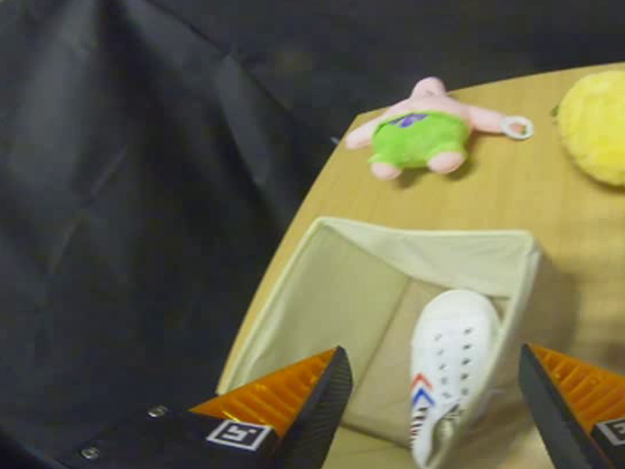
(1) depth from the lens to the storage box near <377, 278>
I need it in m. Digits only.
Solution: 0.374
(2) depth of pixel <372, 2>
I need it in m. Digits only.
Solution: 0.568
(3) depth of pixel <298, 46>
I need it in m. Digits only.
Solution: 0.751
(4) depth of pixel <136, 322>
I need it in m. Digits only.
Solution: 0.837
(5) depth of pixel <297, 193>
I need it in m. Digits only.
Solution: 1.108
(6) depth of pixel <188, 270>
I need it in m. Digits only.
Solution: 0.944
